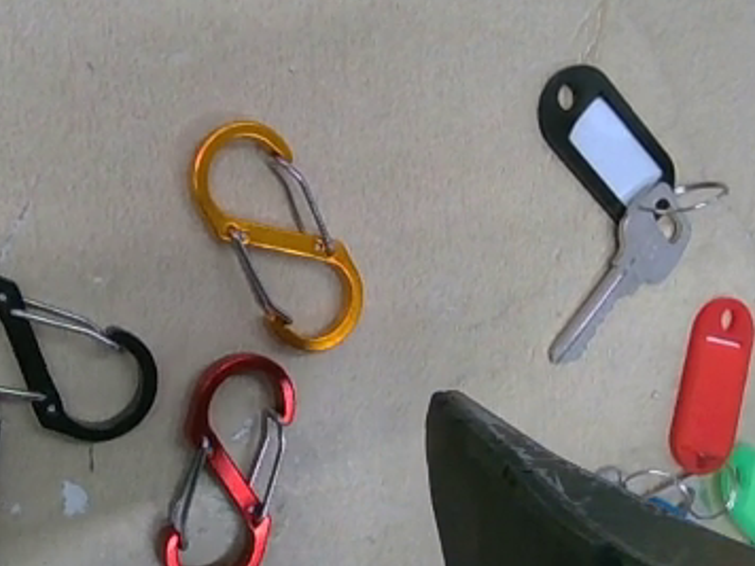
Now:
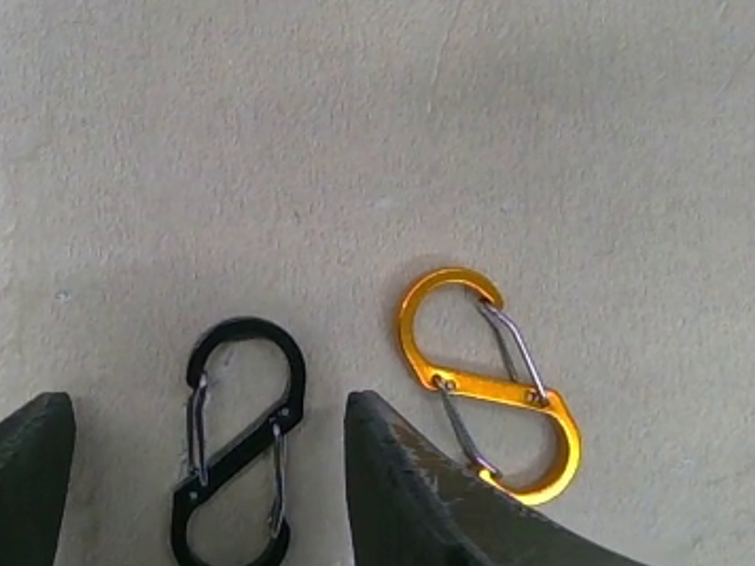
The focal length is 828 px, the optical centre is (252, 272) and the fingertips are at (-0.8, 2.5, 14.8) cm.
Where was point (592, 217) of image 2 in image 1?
[371, 81]
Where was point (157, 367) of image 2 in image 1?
out of view
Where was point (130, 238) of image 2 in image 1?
out of view
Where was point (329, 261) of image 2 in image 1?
[124, 114]
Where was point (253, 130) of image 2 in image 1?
out of view
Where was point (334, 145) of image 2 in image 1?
out of view
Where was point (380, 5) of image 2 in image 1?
out of view
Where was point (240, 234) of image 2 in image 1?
[32, 83]
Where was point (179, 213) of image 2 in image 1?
out of view
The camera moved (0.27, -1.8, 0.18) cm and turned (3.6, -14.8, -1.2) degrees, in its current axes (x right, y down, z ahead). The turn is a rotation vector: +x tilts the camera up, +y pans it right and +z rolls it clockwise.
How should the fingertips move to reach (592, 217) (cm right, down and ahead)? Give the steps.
Match in image 1: (371, 81)
Lens distortion: small
With the camera's turn undone = (371, 81) rotated by (-3.6, 14.8, 1.2) degrees = (604, 128)
Shift in y = 128 - 217 = -89 px
Pixels from centre = 128 - 272 = -144 px
Depth = (focal length * move down - pixels from centre * move ahead) / shift = (828 * (-1.8) - (-144) * 0.18) / (-89) = (-1490.4 - (-25.92)) / (-89) = -1464.48 / (-89) = 16.5 cm
Right of the camera = (x - centre x) * depth / focal length = (592 - 252) * 16.5 / 828 = 6.8 cm
Down from the camera = (y - centre y) * depth / focal length = (217 - 272) * 16.5 / 828 = -1.1 cm
Offset = (right, down, depth) - fingertips = (6.8, -1.1, 16.5) - (-0.8, 2.5, 14.8) = (7.6, -3.6, 1.7) cm
Is that point where the fingertips would close? no
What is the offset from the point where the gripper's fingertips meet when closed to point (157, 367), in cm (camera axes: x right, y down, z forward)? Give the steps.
Match in image 1: out of view, so can't triangulate
Estimated depth ~ 15.5 cm
Right of the camera = (x - centre x) * depth / focal length = (157 - 252) * 15.5 / 828 = -1.8 cm
Down from the camera = (y - centre y) * depth / focal length = (367 - 272) * 15.5 / 828 = 1.8 cm
Offset = (right, down, depth) - fingertips = (-1.8, 1.8, 15.5) - (-0.8, 2.5, 14.8) = (-1.0, -0.7, 0.7) cm
Is that point where the fingertips would close? maybe
